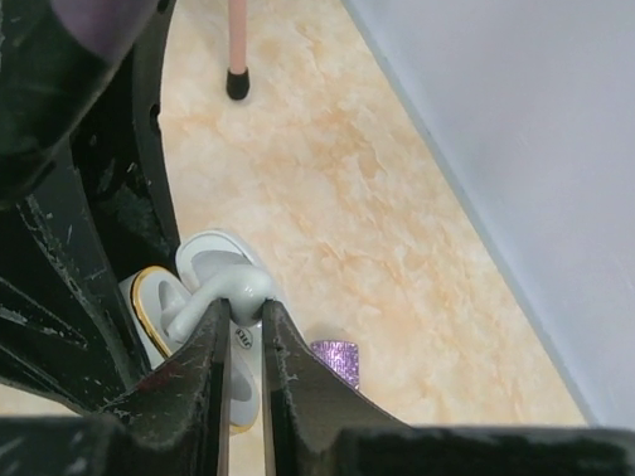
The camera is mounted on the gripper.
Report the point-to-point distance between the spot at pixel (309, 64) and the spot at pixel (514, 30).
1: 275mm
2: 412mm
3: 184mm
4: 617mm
3
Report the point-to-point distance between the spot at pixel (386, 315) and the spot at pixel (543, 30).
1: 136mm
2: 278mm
2
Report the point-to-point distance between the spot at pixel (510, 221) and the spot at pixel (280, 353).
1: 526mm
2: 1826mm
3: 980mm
1
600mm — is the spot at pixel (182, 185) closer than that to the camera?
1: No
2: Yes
2
